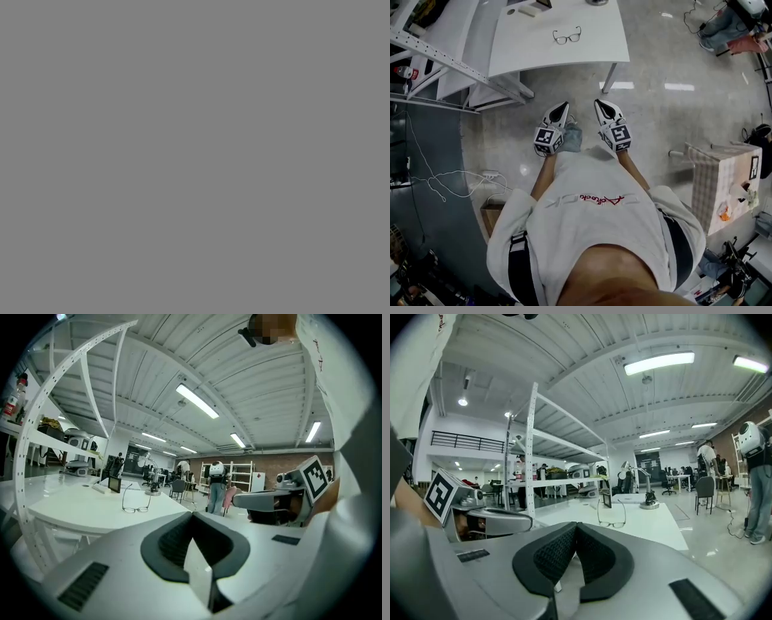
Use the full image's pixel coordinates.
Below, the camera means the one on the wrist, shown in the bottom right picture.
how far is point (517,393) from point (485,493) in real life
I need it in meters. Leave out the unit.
3.49
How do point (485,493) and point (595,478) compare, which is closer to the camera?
point (595,478)
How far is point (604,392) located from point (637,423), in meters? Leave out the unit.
1.99
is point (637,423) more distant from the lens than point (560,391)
yes
